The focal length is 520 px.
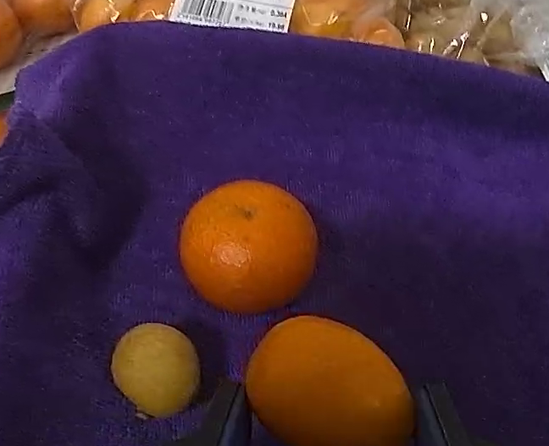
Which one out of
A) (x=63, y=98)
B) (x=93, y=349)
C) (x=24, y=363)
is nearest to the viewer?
(x=24, y=363)

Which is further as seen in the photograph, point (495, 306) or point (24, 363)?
point (495, 306)

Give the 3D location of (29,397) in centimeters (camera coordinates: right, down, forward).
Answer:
(-6.3, 4.2, 11.6)

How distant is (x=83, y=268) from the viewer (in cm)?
15.3

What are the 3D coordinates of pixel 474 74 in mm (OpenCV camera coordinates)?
(87, -67, 213)

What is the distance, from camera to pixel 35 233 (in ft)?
0.445

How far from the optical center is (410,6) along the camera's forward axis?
260mm

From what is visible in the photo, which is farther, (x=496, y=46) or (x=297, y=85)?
(x=496, y=46)

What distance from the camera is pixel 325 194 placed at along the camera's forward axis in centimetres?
19.7

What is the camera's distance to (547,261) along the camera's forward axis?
0.632ft

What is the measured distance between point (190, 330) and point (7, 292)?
5.7cm

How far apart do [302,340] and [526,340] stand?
0.104 metres

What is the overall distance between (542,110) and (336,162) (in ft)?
0.348

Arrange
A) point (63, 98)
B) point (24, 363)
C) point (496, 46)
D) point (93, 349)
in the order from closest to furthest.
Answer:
1. point (24, 363)
2. point (93, 349)
3. point (63, 98)
4. point (496, 46)

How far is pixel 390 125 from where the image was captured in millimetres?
217

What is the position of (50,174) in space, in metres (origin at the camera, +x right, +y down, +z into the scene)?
(-0.066, -0.015, 0.143)

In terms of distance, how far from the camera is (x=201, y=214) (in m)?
0.151

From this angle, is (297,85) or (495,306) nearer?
(495,306)

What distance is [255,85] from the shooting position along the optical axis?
0.667ft

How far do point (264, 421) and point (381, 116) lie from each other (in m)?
0.147

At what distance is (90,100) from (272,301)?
0.097 m

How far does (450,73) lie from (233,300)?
0.454 ft

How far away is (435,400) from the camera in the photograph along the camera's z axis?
0.099 m
